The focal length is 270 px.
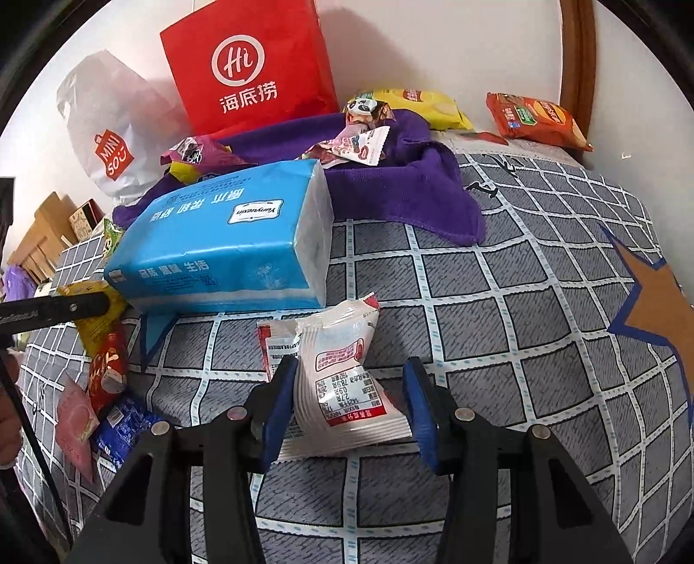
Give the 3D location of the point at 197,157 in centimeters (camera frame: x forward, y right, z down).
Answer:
(23.7, -17.6, -15.6)

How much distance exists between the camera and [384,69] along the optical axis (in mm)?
335

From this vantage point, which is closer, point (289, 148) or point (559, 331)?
point (559, 331)

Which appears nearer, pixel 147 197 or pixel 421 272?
pixel 421 272

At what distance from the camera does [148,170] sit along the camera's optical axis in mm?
323

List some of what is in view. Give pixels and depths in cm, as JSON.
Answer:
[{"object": "tissue pack", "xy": [226, 243], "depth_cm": 11.3}, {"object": "checked bedspread", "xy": [499, 304], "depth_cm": 13.5}, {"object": "white packet", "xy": [343, 378], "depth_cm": 10.3}, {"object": "purple cloth", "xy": [412, 195], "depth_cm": 17.3}]

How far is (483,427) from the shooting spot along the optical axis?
2.60 inches

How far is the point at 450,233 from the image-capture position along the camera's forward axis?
6.76 inches

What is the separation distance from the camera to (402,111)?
0.28 metres

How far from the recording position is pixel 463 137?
0.977ft

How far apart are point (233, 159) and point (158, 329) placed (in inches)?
8.51

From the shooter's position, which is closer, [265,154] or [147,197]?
[147,197]

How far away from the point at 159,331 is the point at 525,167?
1.226 ft

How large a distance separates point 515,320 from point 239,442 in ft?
0.46

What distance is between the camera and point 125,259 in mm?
125

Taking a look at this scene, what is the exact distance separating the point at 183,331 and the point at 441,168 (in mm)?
214

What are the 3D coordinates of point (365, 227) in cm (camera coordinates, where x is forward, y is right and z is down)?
(19.1, 0.9, -5.0)

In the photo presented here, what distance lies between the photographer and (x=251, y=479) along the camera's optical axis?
0.304 feet
